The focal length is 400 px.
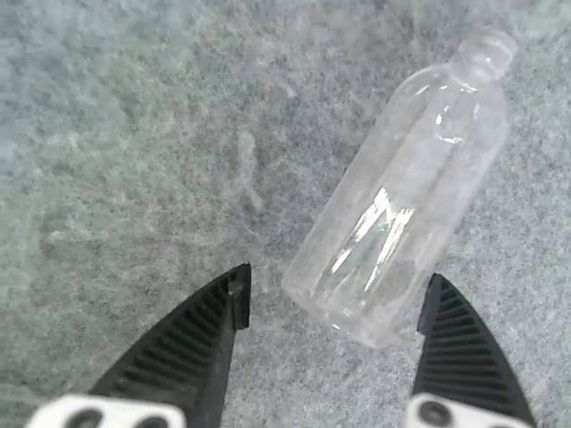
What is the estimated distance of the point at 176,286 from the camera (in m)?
0.146

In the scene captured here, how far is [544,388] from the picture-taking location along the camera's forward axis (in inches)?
8.74

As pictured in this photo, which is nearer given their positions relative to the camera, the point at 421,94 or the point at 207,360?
the point at 207,360

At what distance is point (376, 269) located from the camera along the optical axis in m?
0.169

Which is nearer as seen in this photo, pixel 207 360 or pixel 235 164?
pixel 207 360

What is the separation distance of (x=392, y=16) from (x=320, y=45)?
3.1cm

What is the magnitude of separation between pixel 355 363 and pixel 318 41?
13.4 cm

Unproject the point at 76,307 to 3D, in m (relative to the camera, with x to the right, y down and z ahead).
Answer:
(-0.074, 0.031, 0.137)

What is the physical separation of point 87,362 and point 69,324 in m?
0.016

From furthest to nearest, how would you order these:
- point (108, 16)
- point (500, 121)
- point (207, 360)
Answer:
point (500, 121)
point (108, 16)
point (207, 360)

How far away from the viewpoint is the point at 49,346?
13.7 cm

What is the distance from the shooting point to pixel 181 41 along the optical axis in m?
0.131

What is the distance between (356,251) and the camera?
0.543ft

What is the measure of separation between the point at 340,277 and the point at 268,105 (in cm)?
7.4

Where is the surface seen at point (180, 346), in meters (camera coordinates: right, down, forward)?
(-0.026, 0.030, 0.093)

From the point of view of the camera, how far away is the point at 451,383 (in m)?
0.084

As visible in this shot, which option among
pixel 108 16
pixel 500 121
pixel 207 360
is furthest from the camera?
pixel 500 121

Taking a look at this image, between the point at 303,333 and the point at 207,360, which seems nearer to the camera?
the point at 207,360

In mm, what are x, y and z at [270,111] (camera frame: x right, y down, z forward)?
(-8, -37, 144)

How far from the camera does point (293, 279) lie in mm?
160

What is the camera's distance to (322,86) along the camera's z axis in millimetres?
148

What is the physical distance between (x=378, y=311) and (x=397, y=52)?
106 millimetres

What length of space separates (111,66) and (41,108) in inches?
0.98
